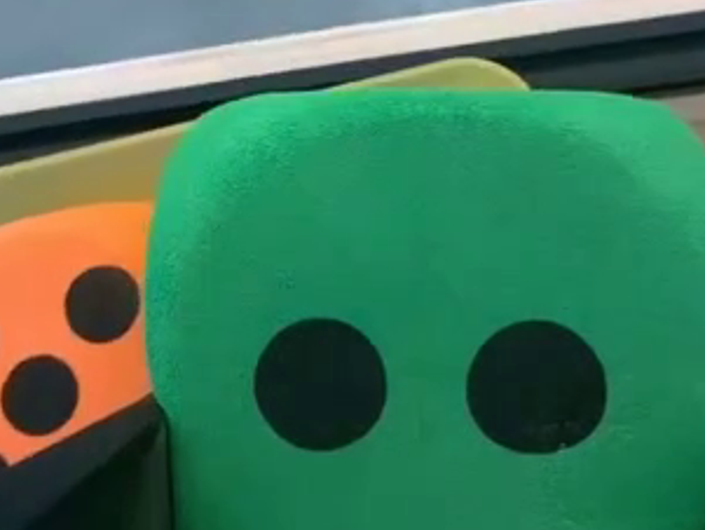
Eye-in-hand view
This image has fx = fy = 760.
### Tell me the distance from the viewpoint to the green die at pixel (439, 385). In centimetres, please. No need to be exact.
9 centimetres

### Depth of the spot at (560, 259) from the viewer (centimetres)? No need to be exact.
9 centimetres

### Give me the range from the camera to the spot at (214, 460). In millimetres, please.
96 millimetres

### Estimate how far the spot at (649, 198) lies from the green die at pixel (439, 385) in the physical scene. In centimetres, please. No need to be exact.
3 centimetres

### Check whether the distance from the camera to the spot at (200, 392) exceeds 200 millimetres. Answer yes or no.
no

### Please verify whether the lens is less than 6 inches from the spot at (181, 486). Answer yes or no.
yes

